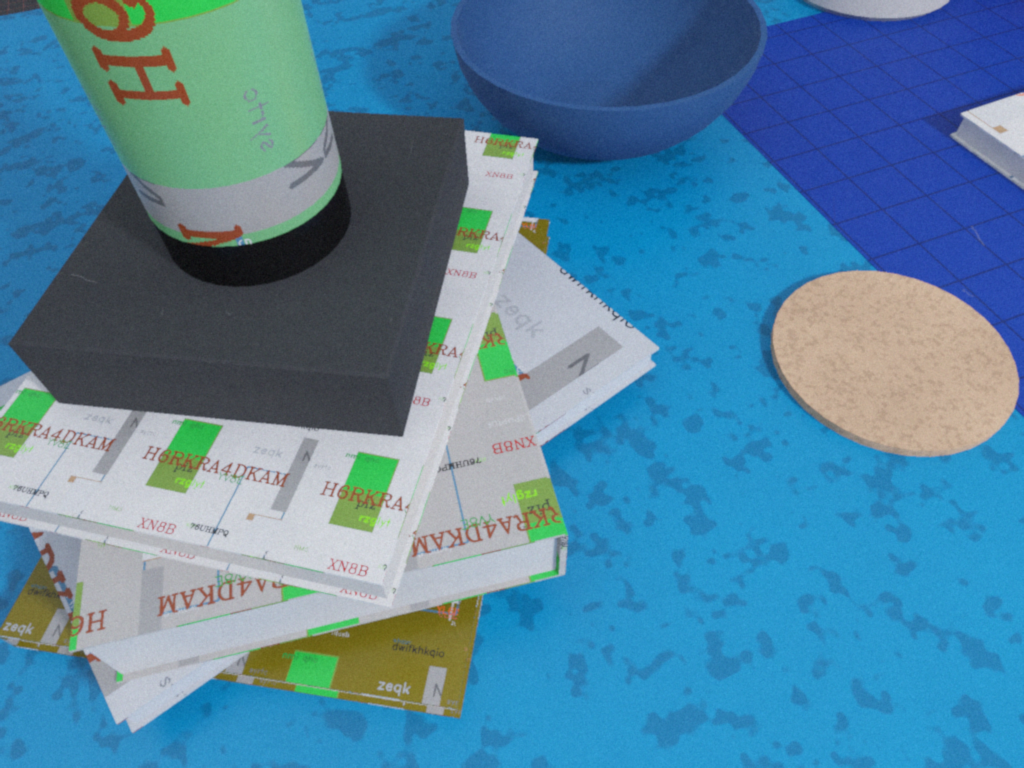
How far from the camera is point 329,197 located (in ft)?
0.678

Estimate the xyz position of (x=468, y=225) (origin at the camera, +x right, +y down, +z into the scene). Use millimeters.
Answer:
(-15, -56, 264)

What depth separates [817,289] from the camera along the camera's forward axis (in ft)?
1.076

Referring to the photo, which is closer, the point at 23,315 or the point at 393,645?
the point at 393,645

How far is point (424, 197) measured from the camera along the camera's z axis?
0.755 feet

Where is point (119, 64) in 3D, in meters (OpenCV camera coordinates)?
(-0.082, -0.067, 0.157)

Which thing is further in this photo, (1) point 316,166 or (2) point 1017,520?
(2) point 1017,520

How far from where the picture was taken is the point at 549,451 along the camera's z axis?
0.286 m

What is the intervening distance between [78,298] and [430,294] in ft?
0.319

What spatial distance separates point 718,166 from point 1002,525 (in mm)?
215

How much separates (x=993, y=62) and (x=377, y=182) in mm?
403

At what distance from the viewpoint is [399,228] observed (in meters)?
0.222

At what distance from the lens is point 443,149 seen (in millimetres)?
245

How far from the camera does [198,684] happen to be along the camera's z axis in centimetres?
22.5

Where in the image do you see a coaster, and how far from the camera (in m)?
(894, 363), 0.302 m

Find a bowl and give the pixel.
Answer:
(607, 68)

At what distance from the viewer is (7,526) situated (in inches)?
10.74

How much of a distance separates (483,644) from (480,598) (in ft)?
0.049
